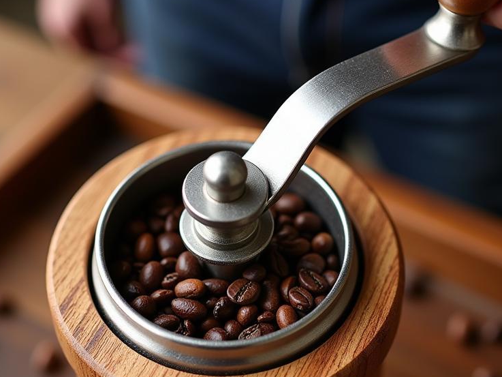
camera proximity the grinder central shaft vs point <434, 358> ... The grinder central shaft
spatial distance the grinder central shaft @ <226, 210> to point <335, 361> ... 5.5cm
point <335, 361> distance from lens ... 35.3cm
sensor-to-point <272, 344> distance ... 34.9cm
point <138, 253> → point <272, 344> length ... 6.4cm
